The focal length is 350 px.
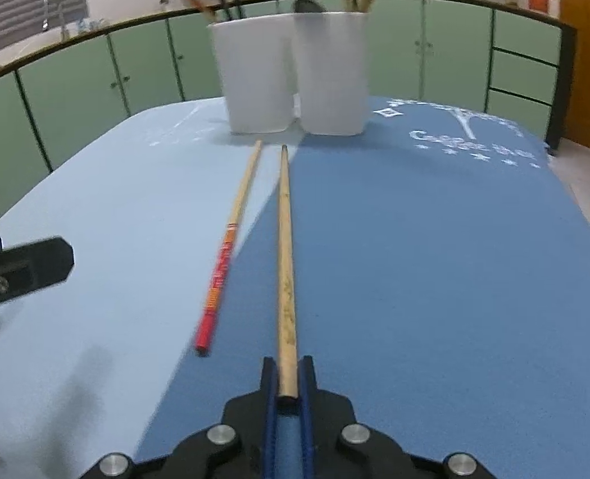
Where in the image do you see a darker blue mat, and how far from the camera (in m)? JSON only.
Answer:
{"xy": [454, 265], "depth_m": 0.171}

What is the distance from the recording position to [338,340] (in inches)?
5.54

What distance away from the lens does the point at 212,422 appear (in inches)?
4.48

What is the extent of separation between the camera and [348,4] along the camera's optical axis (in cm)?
23.9

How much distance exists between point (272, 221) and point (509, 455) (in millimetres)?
179

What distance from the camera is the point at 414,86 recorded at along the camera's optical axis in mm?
1705

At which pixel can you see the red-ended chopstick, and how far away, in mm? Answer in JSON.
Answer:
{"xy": [224, 260], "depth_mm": 181}

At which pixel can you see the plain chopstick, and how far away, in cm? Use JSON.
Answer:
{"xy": [284, 252], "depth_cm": 17.5}

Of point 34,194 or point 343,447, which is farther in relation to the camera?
point 34,194

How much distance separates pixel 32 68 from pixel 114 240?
1.442 meters

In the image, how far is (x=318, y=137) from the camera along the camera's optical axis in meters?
0.322

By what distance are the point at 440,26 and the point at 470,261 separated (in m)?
1.814

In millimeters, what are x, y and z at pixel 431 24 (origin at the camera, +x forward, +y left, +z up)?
(1441, -705, 1146)

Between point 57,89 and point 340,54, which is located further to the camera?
point 57,89

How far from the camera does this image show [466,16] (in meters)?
1.322

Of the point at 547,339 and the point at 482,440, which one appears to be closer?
the point at 482,440

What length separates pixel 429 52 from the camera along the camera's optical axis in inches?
60.85

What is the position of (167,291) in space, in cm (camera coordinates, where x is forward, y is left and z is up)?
(17.2, 6.7, -2.6)

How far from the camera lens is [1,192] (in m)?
1.020

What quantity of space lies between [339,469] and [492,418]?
0.077 meters
